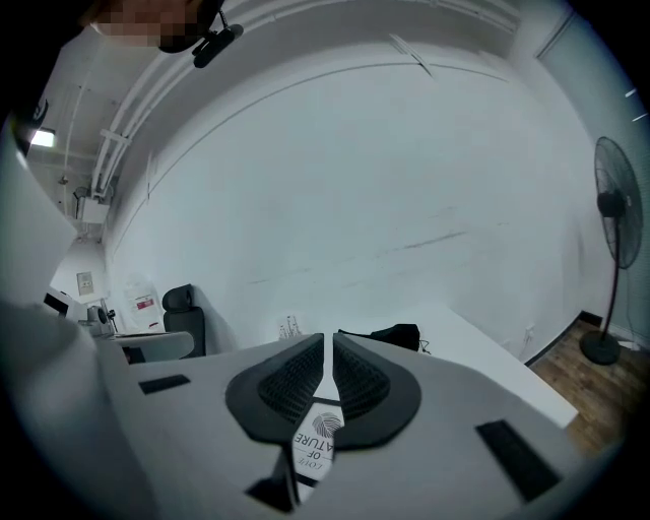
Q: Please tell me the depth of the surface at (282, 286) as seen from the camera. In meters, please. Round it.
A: 0.71
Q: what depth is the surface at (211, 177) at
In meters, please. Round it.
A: 0.75
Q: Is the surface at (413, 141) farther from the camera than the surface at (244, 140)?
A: no
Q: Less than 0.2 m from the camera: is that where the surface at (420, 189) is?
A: no
